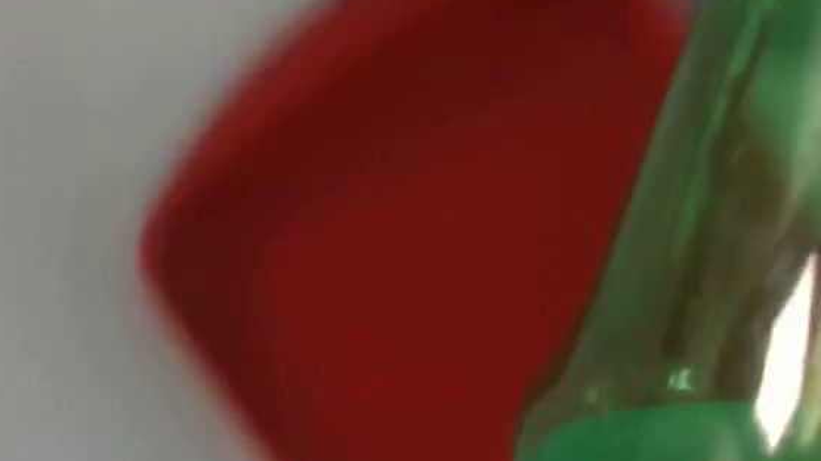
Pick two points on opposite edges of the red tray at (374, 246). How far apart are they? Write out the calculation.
Physical size ≈ 16.5 cm
Opposite edges: (170, 187), (566, 332)
Apparent size = √((566 − 170)² + (332 − 187)²) = 422 px
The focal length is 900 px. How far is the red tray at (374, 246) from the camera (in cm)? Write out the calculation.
Depth = focal length × physical size / apparent size = 900 × 16.5 / 422 = 35.2 cm
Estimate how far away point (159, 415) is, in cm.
31.6
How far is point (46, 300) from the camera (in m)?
0.313
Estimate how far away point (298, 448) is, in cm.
32.3
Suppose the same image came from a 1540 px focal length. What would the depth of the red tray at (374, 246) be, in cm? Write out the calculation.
Depth = focal length × physical size / apparent size = 1540 × 16.5 / 422 = 60.2 cm
